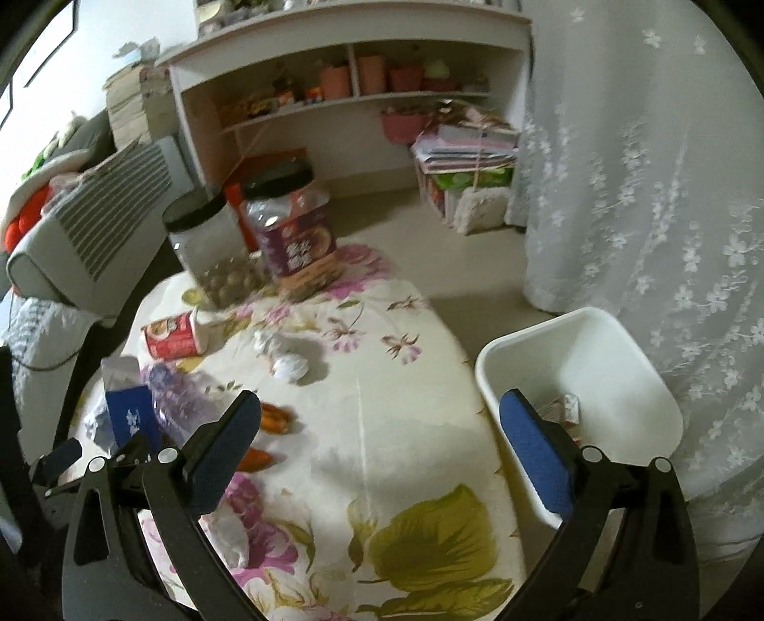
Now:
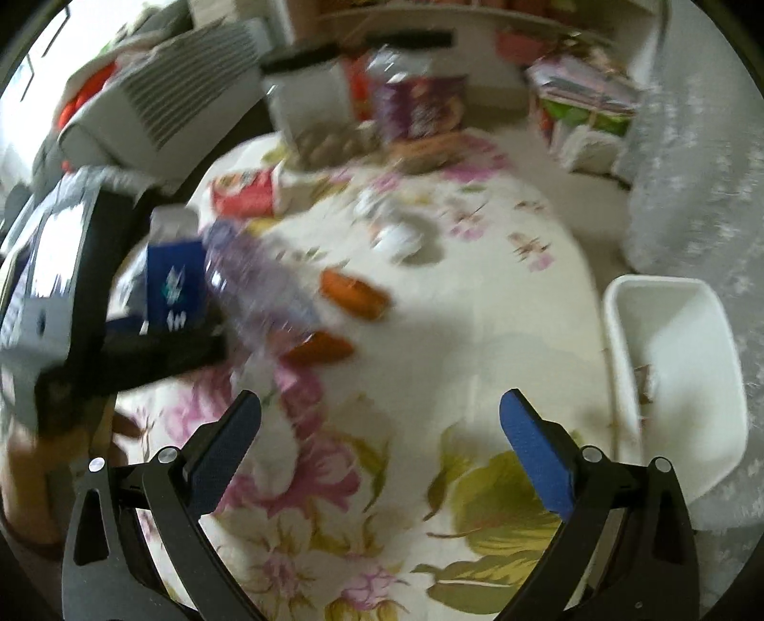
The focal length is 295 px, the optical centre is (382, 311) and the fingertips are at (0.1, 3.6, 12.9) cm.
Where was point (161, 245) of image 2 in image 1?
[115, 390]
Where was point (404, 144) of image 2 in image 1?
[287, 278]
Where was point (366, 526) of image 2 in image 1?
[311, 583]
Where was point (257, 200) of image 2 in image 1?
[182, 343]
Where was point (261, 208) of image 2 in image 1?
[186, 349]
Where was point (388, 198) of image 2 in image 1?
[275, 336]
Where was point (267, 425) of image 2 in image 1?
[222, 518]
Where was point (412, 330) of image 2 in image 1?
[312, 435]
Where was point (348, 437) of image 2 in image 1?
[281, 521]
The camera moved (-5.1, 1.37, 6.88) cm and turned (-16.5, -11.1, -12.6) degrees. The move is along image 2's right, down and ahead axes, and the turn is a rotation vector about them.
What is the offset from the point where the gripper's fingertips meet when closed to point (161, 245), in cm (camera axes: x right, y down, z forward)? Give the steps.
Match in image 1: (115, 390)
Lens distortion: too large to triangulate
Depth by eye ≈ 18.7 cm
Right of the camera ≈ -18.1 cm
Down from the camera ≈ -5.5 cm
Offset = (right, down, depth) - fingertips = (-18.1, -5.5, 18.7) - (0.1, 3.6, 12.9) = (-18.2, -9.1, 5.8) cm
Between the fingers? no
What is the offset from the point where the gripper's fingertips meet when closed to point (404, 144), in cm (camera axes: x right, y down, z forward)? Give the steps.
Match in image 1: (287, 278)
Lens distortion: too large to triangulate
Depth by eye ≈ 26.8 cm
Right of the camera ≈ 2.3 cm
Down from the camera ≈ -17.3 cm
Offset = (right, down, depth) - fingertips = (2.3, -17.3, 26.8) - (0.1, 3.6, 12.9) = (2.2, -20.9, 13.9) cm
Between the fingers? no
